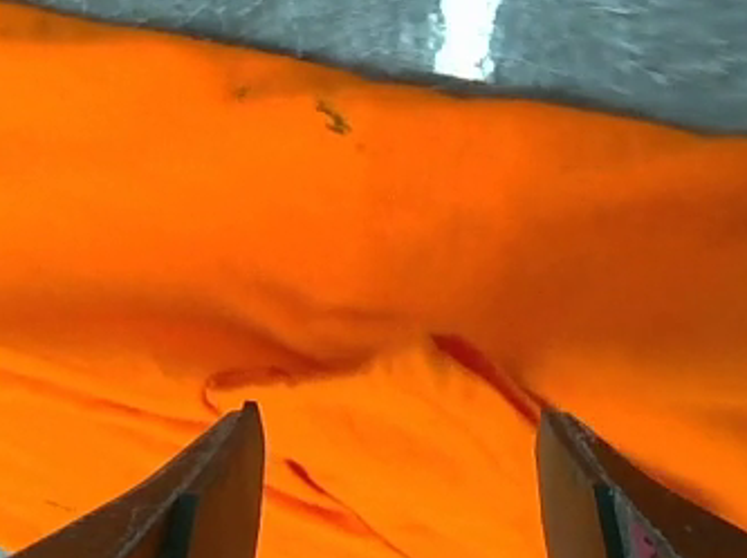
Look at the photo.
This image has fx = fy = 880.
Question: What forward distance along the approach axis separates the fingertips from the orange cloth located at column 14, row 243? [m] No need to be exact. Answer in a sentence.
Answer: In the pointing direction, the distance still to close between the jaws and the orange cloth located at column 14, row 243 is 0.11m.

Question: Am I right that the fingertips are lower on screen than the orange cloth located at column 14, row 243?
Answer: Yes.

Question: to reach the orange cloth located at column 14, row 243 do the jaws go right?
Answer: No

